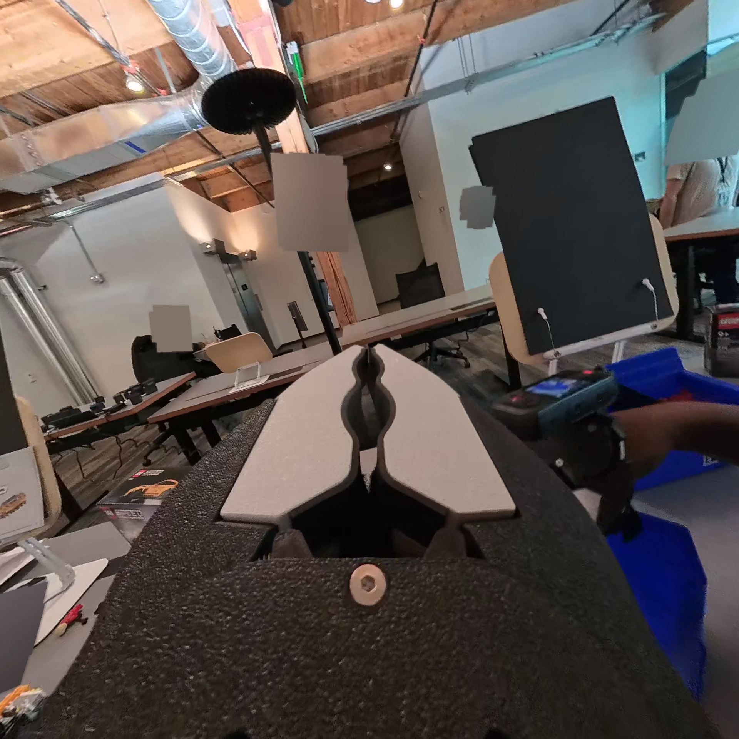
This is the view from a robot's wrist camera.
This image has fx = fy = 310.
Check whether the distance from the camera to the surface at (334, 474) exceeds 0.05m. yes
Check whether the distance from the camera to the stand at (572, 239) exceeds 0.3m. yes
Check whether the distance from the camera to the blue bin at (659, 380) exceeds 0.4m. yes
Check whether the distance from the camera to the lego box at (140, 500) exceeds 1m. no
